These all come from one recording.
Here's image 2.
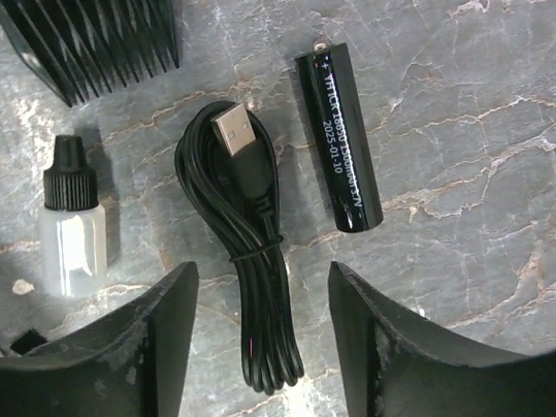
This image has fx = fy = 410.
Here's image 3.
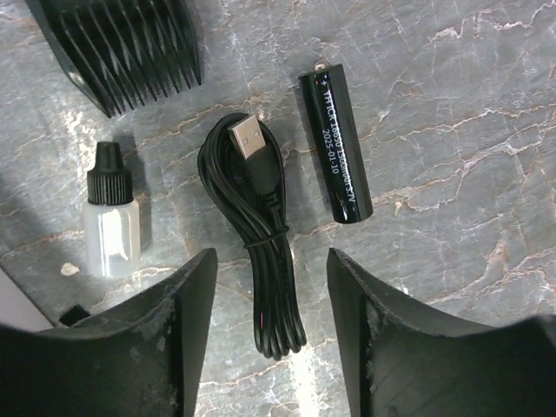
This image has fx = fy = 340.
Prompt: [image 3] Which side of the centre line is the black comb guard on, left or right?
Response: Left.

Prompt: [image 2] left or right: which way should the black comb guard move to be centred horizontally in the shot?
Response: Right.

